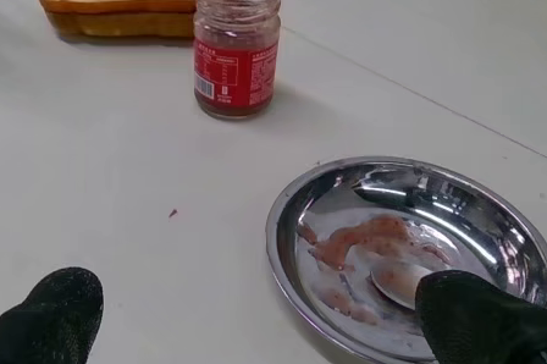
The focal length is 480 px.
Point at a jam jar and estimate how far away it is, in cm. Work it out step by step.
Pixel: (237, 6)
Edge pixels: (194, 45), (276, 45)
Apparent size = 276 - 194 = 82 px
Real size ≈ 5.5 cm
Depth = focal length * real size / apparent size = 480 * 5.5 / 82 = 32.2 cm
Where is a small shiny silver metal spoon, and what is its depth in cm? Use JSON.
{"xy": [394, 276], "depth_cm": 24.6}
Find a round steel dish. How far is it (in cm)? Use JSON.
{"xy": [416, 211], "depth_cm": 27.7}
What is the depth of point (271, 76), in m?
0.34
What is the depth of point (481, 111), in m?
0.36
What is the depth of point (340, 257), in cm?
25.5
